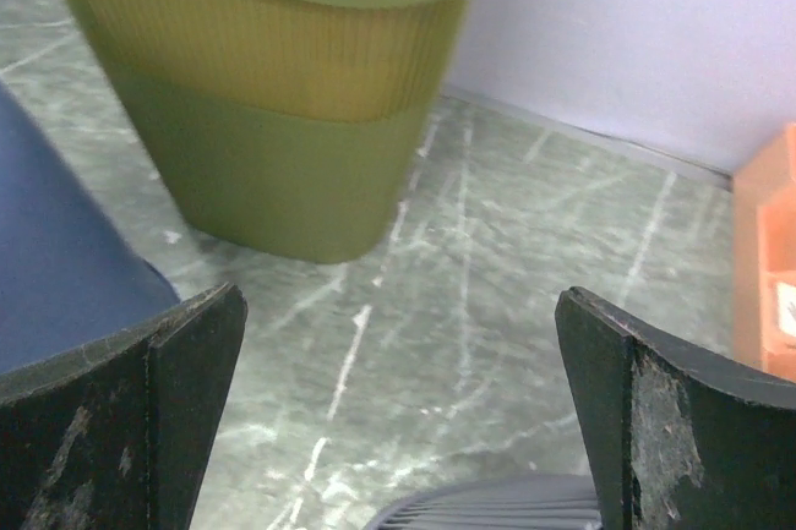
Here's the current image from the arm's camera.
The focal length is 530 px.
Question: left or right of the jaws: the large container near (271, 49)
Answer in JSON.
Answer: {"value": "left"}

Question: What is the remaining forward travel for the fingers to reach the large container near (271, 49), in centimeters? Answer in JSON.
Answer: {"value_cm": 14.0}

